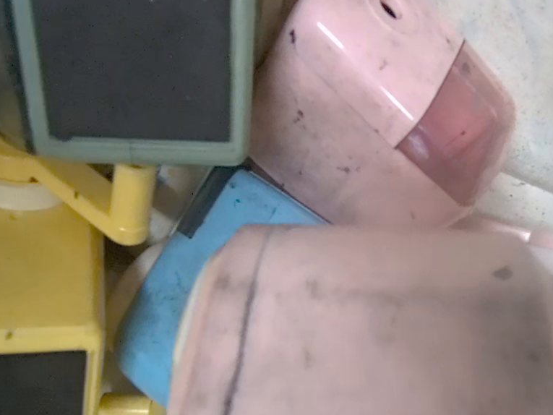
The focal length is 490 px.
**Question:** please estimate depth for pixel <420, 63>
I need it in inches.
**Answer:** Estimated at 5.5 in.

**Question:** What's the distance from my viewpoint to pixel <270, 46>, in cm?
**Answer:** Approximately 14.4 cm.

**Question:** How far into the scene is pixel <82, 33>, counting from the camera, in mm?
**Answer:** Somewhere near 109 mm.

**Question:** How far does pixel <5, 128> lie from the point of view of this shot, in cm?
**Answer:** Maybe 11.5 cm.

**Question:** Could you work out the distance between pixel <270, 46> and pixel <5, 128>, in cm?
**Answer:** roughly 6.7 cm

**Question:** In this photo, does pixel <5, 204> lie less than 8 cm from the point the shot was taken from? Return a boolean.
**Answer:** False

